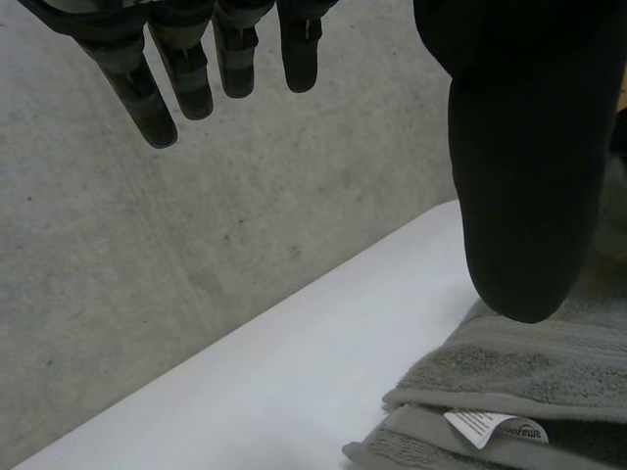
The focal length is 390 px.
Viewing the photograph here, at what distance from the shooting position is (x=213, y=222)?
0.666 m

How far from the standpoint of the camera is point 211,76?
2.234 feet

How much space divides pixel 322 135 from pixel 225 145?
21.7 centimetres

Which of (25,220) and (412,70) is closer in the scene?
(25,220)

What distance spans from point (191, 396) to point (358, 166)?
56.6 cm

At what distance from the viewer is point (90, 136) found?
57.5 centimetres

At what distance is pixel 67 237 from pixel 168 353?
0.231m

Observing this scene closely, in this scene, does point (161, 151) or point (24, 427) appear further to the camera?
point (161, 151)

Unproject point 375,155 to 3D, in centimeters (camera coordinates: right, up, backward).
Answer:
(14.0, 19.1, -88.1)

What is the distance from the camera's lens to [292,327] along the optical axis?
590mm

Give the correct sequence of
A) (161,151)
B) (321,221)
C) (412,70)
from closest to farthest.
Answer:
1. (161,151)
2. (321,221)
3. (412,70)

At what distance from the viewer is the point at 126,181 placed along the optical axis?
59.8 centimetres

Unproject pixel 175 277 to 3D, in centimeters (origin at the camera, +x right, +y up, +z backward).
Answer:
(-22.6, -6.4, -62.6)

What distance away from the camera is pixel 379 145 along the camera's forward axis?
0.889 metres

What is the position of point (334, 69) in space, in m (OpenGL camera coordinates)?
(0.044, 0.370, -0.836)

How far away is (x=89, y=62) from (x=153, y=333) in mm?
429

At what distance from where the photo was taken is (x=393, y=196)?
35.44 inches

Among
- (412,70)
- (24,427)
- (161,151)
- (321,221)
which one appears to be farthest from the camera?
(412,70)

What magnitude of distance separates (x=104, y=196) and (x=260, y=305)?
31.2cm

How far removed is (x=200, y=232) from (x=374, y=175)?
41.9 cm

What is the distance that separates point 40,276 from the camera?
20.84 inches

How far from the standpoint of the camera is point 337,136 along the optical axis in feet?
2.709
